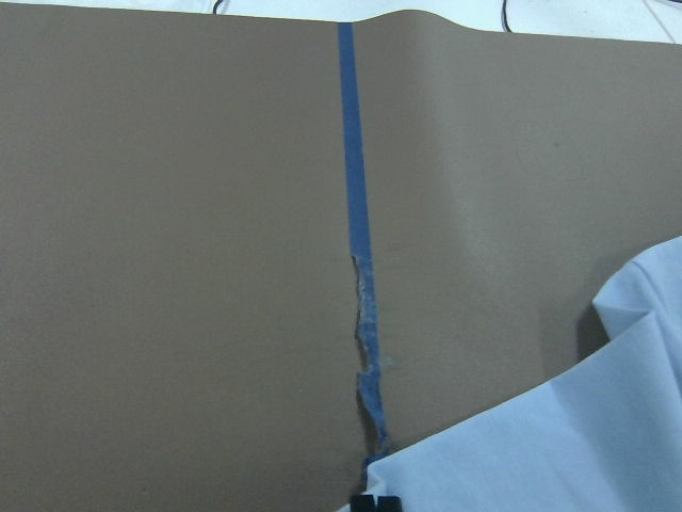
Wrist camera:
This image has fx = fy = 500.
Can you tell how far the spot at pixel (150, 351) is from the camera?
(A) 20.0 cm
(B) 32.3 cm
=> (A)
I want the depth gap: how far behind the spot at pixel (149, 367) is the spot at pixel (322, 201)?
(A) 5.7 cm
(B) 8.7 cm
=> (A)
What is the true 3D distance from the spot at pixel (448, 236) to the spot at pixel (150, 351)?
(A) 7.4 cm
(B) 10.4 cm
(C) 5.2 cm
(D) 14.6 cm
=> (D)
